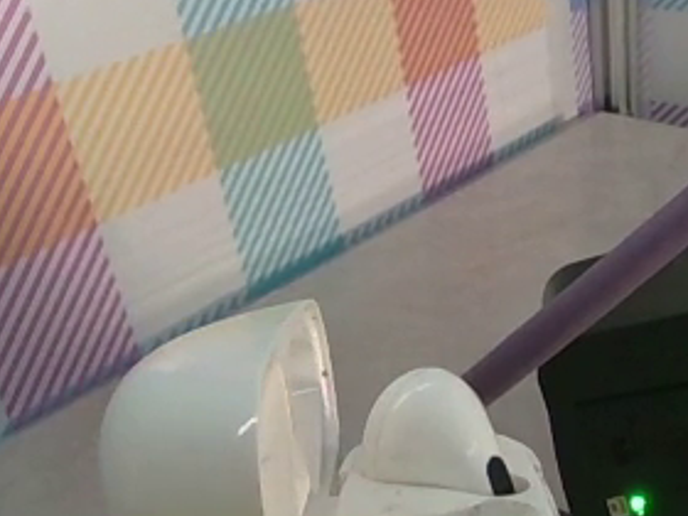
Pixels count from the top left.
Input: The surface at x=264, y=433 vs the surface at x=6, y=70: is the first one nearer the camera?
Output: Yep
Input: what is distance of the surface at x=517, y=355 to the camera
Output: In camera coordinates, the surface at x=517, y=355 has a depth of 162 millimeters.
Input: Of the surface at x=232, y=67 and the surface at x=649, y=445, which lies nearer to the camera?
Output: In the depth comparison of the surface at x=232, y=67 and the surface at x=649, y=445, the closer one is the surface at x=649, y=445.
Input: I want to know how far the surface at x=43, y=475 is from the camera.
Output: The camera sees the surface at x=43, y=475 at a depth of 515 millimeters.
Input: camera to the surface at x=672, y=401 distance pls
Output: Seen from the camera, the surface at x=672, y=401 lies at a depth of 206 millimeters.
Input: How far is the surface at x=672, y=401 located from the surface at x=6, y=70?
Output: In the real scene, the surface at x=672, y=401 and the surface at x=6, y=70 are separated by 434 millimeters, point to point.
